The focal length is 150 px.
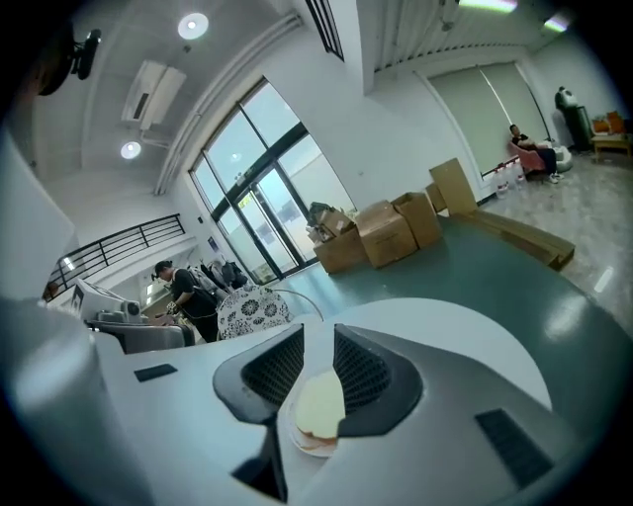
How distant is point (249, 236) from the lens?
143.36 inches

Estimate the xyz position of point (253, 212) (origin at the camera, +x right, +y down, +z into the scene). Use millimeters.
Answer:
(-1552, -942, 3404)

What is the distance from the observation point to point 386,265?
1697 millimetres

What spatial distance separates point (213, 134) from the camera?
2844 mm

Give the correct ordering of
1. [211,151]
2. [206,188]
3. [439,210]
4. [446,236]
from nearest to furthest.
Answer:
[446,236] < [439,210] < [211,151] < [206,188]

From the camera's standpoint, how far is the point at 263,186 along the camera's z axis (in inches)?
122.69

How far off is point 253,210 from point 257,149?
55.81 inches

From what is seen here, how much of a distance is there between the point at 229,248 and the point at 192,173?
104.09 inches

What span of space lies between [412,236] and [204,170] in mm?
5110

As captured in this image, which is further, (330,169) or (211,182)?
(211,182)

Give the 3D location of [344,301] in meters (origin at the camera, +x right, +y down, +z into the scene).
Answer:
(0.290, 0.540, 1.541)

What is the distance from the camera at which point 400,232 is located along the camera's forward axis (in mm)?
1530

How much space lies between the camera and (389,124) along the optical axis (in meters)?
1.859

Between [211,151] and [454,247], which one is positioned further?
[211,151]

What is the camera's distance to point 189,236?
3.669 metres

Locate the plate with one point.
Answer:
[309,446]

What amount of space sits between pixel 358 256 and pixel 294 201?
5.931 feet

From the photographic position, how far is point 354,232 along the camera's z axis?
212.9cm
